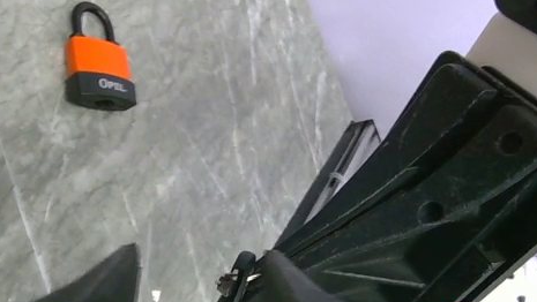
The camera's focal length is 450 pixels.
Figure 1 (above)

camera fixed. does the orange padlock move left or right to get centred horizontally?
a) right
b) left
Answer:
a) right
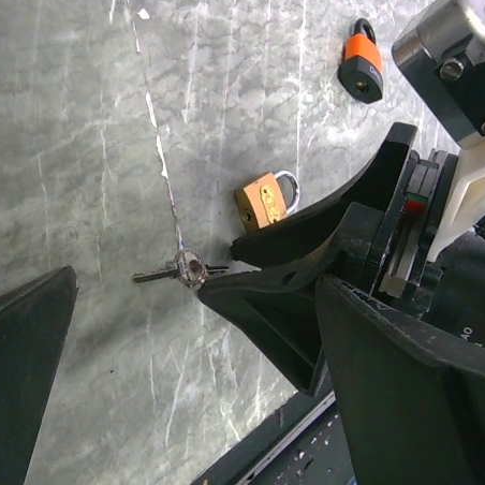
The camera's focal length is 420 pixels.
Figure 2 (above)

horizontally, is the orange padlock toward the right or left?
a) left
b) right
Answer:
b) right
